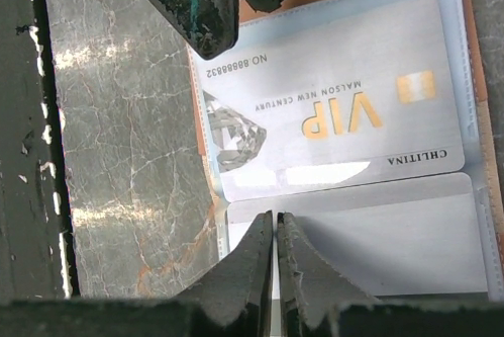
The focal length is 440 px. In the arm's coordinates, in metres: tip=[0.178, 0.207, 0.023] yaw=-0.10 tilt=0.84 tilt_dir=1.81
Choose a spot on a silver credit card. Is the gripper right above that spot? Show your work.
Silver credit card: pixel (327, 92)
Spot straight below the gripper: (293, 211)
Gap right in the image ≈ 0.017 m
Gap up in the image ≈ 0.044 m
Image right, in the arm's axes = (cos(yaw), sin(yaw)) = (cos(-0.10), sin(-0.10)) = (0.995, -0.100)
Image up, in the arm's axes = (-sin(yaw), cos(yaw)) = (0.100, 0.995)
Move = gap right * image right + gap up * image up = 0.017 * (0.995, -0.100) + 0.044 * (0.100, 0.995) = (0.021, 0.042) m
New position = tip + move = (0.178, 0.207) + (0.021, 0.042) = (0.199, 0.249) m
Distance to move = sqrt(0.021^2 + 0.042^2) = 0.047 m
Lined up (within 0.02 m)? 0.047 >= 0.02, so no
